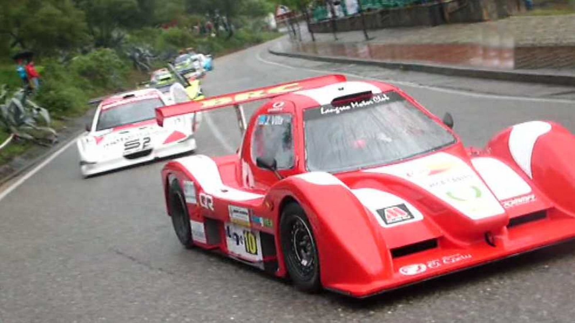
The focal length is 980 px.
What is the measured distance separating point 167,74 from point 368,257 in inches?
1105

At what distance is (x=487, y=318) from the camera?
5570 mm

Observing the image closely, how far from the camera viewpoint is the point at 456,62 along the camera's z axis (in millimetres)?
23859

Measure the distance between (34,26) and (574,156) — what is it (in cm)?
3432

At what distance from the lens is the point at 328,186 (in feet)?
20.8

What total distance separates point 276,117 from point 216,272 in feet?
4.53

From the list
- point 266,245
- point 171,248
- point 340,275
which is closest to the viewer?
point 340,275

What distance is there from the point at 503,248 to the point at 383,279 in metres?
0.87

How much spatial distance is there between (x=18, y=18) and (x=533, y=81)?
84.2ft

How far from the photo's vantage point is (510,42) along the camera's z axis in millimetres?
26172

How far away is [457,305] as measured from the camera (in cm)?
588

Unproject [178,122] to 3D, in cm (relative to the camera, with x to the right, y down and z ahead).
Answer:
(-200, -72, 1806)

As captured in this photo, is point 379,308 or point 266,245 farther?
point 266,245

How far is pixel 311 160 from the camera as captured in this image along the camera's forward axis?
7203mm

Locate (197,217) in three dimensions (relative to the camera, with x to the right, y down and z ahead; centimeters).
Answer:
(-79, 50, 870)

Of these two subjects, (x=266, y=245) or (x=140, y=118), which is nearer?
(x=266, y=245)

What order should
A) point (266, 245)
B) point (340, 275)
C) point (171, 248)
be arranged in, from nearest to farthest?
1. point (340, 275)
2. point (266, 245)
3. point (171, 248)

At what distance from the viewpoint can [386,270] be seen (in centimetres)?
588

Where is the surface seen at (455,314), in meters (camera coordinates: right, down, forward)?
(0.98, 0.89, 5.71)

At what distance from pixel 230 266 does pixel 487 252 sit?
109 inches

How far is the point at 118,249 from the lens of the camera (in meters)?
9.88

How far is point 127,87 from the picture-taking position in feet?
159

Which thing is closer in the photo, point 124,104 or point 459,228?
point 459,228
